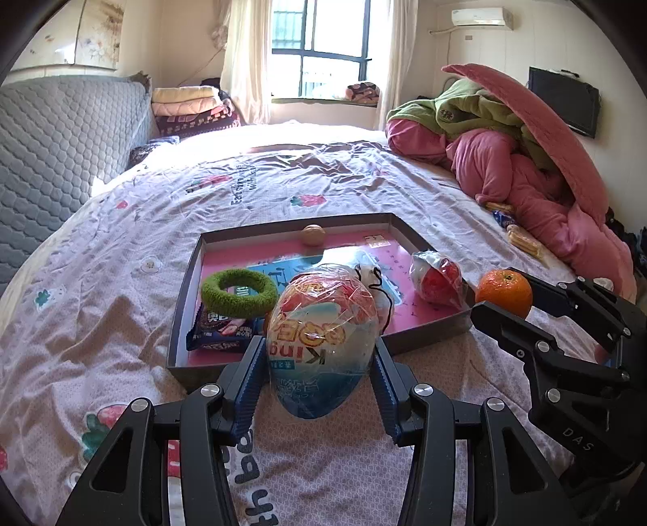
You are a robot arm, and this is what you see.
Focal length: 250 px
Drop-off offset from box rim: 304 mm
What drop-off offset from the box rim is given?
The drop-off offset given is 304 mm.
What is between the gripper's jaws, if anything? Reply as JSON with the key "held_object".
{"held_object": "wrapped egg-shaped toy"}
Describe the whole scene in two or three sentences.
A robot gripper reaches over a bed with a pale printed sheet, where a shallow dark-rimmed box with a pink inside holds a few small items. An orange fruit and a few packets lie on the bed outside the box, near a heap of pink and green bedding. Behind the bed are a bright window with pale curtains, a stack of folded cloths and a dark screen on the wall.
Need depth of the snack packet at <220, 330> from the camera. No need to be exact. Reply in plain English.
The distance from the camera to the snack packet at <220, 330> comes out to 20 centimetres.
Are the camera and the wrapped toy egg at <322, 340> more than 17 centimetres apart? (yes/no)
No.
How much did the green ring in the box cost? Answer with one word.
Unknown
